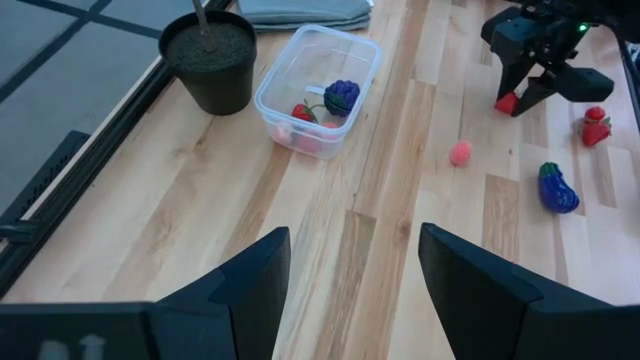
Fingertips to the small strawberry at 305,111, what's the distance (centimeters)?
Approximately 36 centimetres.
